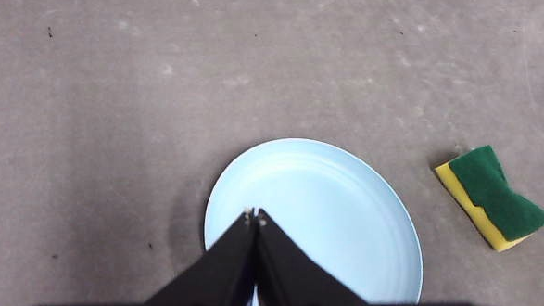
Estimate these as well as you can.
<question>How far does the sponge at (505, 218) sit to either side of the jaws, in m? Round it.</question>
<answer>0.25 meters to the right.</answer>
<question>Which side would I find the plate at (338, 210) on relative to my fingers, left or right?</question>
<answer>I'd say right.</answer>
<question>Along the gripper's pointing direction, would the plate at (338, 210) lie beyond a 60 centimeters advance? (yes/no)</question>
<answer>no</answer>
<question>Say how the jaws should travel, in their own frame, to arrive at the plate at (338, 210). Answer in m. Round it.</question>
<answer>Move the gripper 0.08 meters to the right, 0.14 meters down and 0.25 meters forward.</answer>
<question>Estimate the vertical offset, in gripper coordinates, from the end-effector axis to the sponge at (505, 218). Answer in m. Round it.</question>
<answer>It's 0.15 meters down.</answer>
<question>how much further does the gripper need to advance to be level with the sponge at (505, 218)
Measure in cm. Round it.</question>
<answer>Around 25 centimeters forward.</answer>
